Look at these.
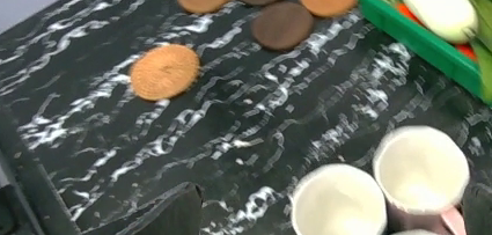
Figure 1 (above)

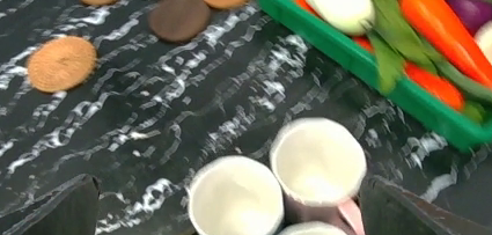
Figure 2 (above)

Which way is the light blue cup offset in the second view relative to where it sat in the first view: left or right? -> left
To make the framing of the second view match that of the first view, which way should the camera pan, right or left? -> left
